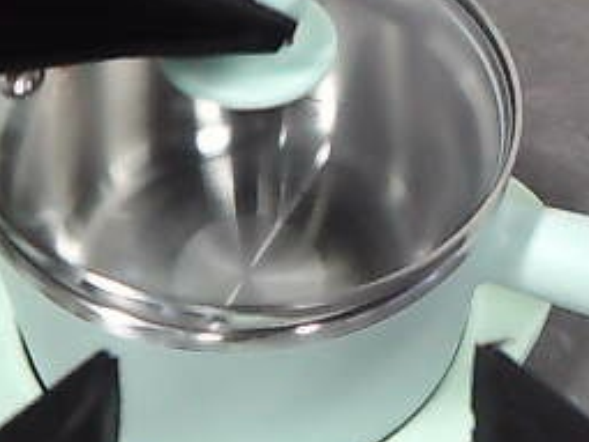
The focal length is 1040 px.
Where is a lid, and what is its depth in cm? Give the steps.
Pixel: (114, 204)
Opposite edges: (32, 274), (492, 32)
Span in the image = √((492 - 32)² + (274 - 32)²) = 520 px
True span ≈ 15.2 cm
Distance = focal length · true span / span in the image = 1040 · 15.2 / 520 = 30.4 cm
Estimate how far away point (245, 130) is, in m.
0.335
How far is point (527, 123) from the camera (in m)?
0.493
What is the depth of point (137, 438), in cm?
30.1
